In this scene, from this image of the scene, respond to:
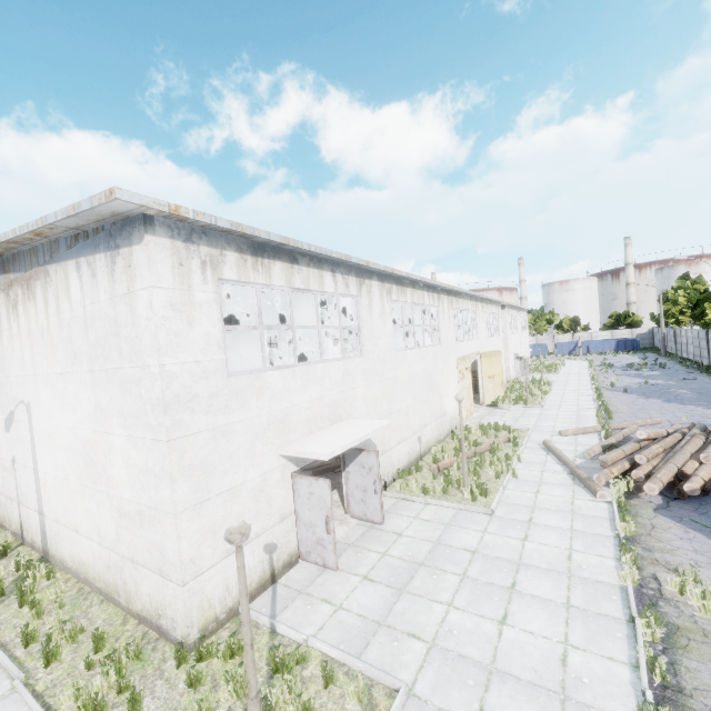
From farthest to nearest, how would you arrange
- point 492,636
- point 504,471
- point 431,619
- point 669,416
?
1. point 669,416
2. point 504,471
3. point 431,619
4. point 492,636

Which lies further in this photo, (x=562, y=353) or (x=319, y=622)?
(x=562, y=353)

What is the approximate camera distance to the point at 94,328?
750 cm

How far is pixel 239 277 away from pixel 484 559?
343 inches

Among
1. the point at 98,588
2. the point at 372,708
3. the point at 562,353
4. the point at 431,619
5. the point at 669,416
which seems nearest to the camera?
the point at 372,708

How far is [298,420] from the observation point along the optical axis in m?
9.24

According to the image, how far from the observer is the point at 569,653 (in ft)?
19.2

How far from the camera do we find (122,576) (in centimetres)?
768

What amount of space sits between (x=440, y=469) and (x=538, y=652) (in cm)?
814

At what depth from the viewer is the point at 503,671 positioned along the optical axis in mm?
5652

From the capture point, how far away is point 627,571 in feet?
23.8

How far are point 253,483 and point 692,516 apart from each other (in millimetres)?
11528

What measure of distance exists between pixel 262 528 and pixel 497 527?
249 inches

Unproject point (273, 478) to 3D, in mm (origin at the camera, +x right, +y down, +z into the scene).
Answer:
(-1936, 2911, 8430)

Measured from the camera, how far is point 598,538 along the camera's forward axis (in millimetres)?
8930

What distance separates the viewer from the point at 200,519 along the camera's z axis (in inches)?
268

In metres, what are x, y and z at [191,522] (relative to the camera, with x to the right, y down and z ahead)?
(-3.06, 3.13, 6.65)

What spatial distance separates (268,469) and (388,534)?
410 cm

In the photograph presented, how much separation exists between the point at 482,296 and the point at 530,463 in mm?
14567

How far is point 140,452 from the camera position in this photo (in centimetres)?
686

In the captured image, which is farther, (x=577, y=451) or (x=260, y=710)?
(x=577, y=451)

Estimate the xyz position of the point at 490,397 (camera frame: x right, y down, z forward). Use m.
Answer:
(9.95, 3.07, 26.22)

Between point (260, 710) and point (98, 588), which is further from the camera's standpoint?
point (98, 588)
